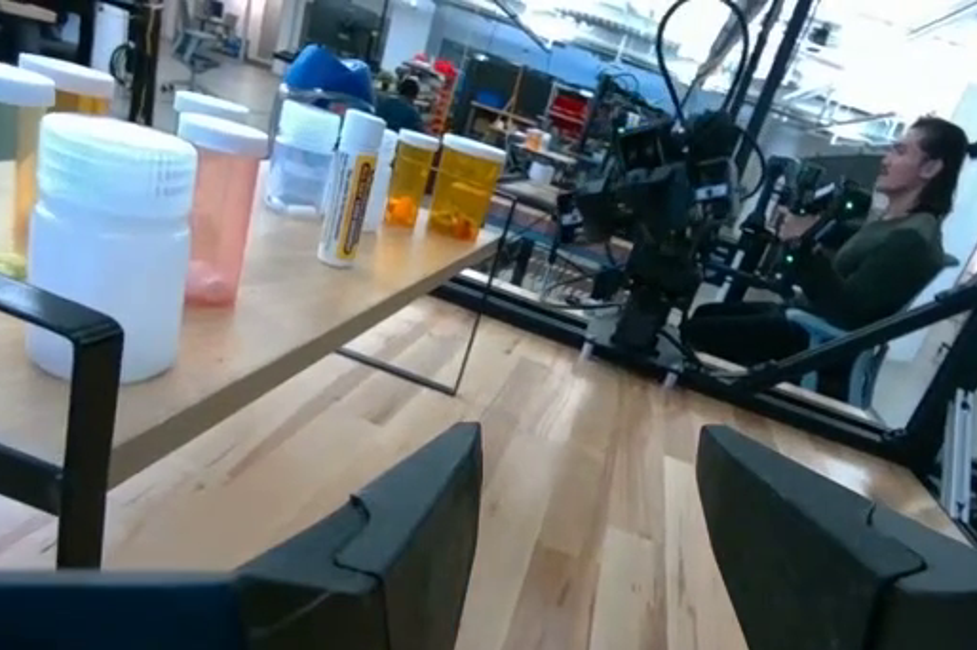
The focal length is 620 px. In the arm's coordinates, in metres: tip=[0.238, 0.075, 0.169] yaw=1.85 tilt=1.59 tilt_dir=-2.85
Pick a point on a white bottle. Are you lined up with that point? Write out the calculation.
White bottle: pixel (109, 240)
Spot straight below the gripper: below the image
Offset right in the image ≈ -0.113 m
Offset up in the image ≈ 0.040 m
Image right, in the arm's axes = (cos(yaw), sin(yaw)) = (cos(1.85), sin(1.85)) = (-0.276, 0.961)
Image up, in the arm's axes = (-sin(yaw), cos(yaw)) = (-0.961, -0.276)
Move = offset right × image right + offset up × image up = -0.113 × (-0.276, 0.961) + 0.040 × (-0.961, -0.276) = (-0.007, -0.120) m
New position = tip + move = (0.238, 0.075) + (-0.007, -0.120) = (0.231, -0.045) m
Length of the move = √((-0.007)² + (-0.120)²) = 0.120 m
Lined up (within 0.02 m)? 0.120 ≥ 0.02, so no
